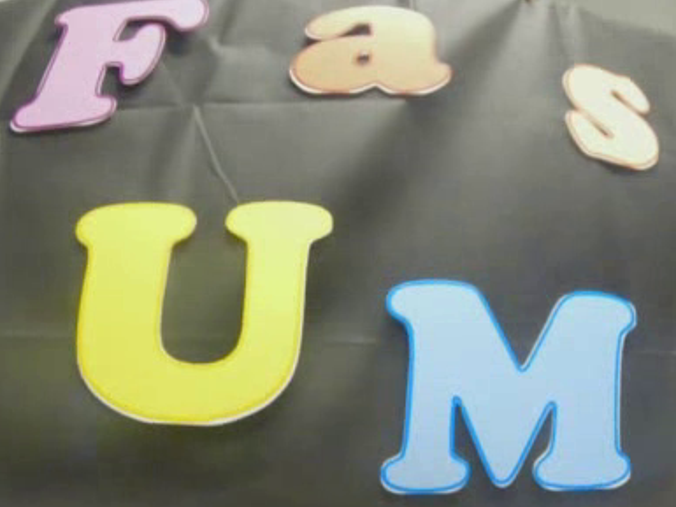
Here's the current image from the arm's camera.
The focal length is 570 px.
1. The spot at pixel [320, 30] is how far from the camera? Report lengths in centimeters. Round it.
86 centimeters
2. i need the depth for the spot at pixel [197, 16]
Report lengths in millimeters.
853 millimeters
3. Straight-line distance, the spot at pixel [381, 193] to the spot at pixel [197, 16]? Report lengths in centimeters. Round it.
49 centimeters
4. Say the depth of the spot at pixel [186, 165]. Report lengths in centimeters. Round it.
76 centimeters
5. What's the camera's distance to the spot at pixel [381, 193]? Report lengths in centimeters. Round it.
75 centimeters
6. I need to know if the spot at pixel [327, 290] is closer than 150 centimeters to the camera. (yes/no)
yes
